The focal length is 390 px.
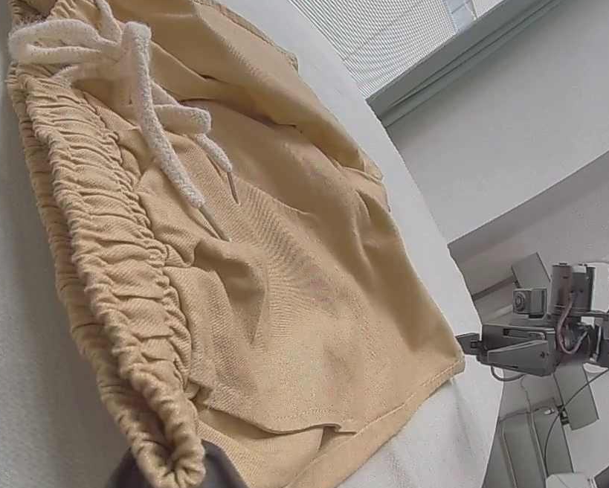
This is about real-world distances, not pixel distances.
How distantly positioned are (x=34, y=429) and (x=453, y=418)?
1.517 feet

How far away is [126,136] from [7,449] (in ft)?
0.33

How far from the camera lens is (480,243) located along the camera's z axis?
236.5 centimetres

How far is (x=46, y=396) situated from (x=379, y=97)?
2217 millimetres

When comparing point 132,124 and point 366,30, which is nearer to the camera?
point 132,124

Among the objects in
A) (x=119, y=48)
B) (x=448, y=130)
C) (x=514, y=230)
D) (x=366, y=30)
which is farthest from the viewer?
(x=514, y=230)

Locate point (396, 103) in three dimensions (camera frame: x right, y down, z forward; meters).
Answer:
(0.525, -0.743, 2.094)

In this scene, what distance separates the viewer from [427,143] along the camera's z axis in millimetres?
2104

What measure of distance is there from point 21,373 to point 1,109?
0.318 ft

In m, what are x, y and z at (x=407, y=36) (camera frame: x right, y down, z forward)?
(0.548, -0.983, 1.806)

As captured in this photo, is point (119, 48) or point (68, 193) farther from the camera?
point (119, 48)

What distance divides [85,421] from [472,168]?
219.0 cm

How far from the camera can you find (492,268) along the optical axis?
2478mm

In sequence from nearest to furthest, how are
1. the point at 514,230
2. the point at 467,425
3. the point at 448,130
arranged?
the point at 467,425
the point at 448,130
the point at 514,230

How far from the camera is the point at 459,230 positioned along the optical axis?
206.5 centimetres

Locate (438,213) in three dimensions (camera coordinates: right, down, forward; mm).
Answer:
(710, -158, 2090)

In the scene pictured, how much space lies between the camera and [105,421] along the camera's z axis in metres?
0.10

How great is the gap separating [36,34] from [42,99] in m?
0.03

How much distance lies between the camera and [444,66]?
1965mm

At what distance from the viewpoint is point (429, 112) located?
6.857 feet

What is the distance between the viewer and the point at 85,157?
9.2 centimetres

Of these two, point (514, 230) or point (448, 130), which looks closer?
point (448, 130)

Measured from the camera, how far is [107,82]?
11.1 cm
